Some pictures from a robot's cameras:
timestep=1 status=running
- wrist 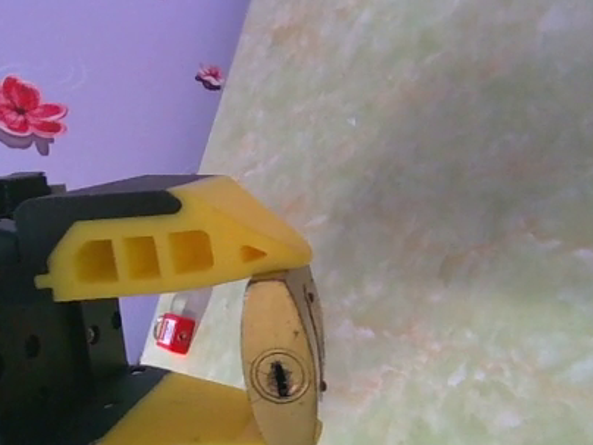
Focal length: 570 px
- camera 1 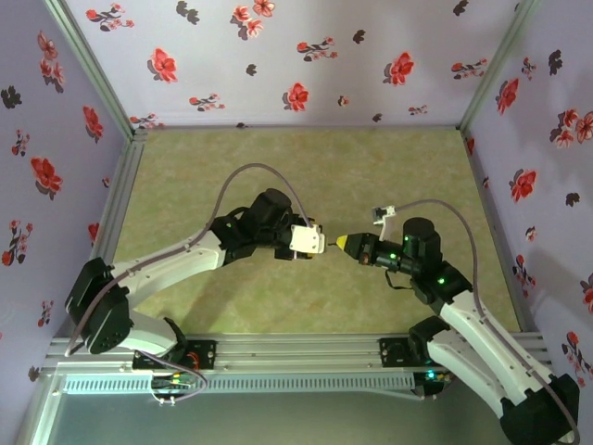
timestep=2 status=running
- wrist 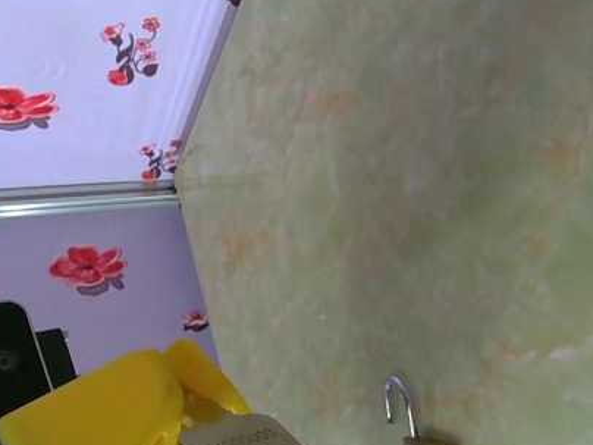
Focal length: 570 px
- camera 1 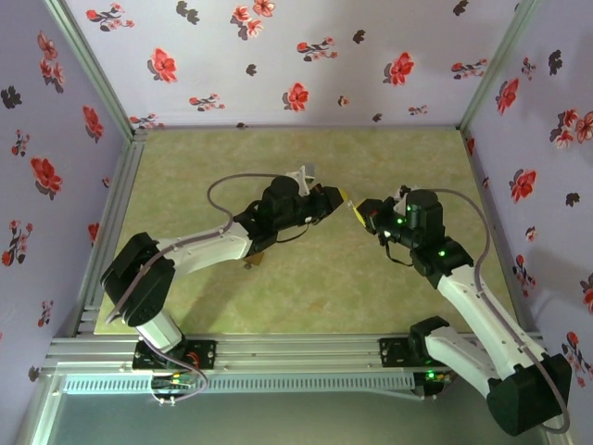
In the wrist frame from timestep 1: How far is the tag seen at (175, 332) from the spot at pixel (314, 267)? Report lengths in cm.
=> Around 21.4 cm
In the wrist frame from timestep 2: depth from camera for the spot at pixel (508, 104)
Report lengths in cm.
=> Around 32.9 cm
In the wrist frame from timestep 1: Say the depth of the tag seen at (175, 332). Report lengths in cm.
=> Around 59.8 cm
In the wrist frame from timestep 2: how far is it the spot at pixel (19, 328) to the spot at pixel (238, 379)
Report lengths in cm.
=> Around 56.5 cm
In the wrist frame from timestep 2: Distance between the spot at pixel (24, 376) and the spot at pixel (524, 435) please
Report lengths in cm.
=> Around 27.8 cm
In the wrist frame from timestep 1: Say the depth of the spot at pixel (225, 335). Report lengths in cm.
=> Around 54.3 cm
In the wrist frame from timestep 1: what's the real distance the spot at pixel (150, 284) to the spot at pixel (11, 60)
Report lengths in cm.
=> Around 69.3 cm
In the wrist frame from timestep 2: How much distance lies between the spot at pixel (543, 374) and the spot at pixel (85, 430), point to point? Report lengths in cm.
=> Around 27.8 cm
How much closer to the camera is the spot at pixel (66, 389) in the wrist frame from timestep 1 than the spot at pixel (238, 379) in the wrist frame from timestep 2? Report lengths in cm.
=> 55.4 cm
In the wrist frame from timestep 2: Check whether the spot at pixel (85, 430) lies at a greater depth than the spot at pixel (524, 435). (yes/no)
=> No
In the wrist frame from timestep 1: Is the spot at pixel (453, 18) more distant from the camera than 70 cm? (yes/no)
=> No
